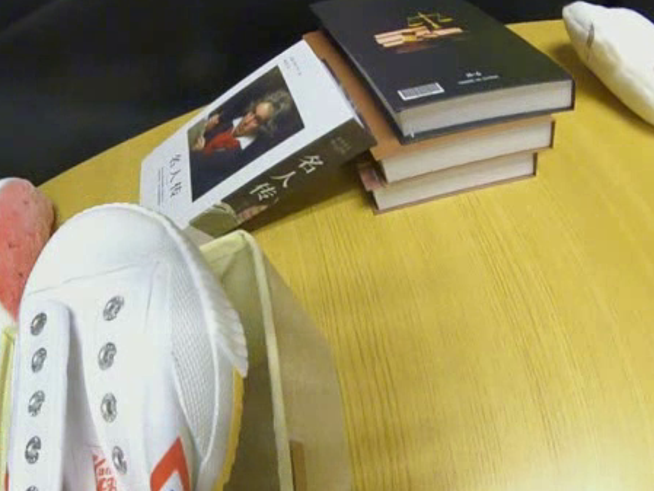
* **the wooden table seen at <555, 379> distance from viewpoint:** 32 centimetres
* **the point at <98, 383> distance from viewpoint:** 13 centimetres
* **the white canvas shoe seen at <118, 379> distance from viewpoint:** 13 centimetres
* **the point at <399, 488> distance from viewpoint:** 30 centimetres
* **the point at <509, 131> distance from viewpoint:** 39 centimetres
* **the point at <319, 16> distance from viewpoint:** 50 centimetres
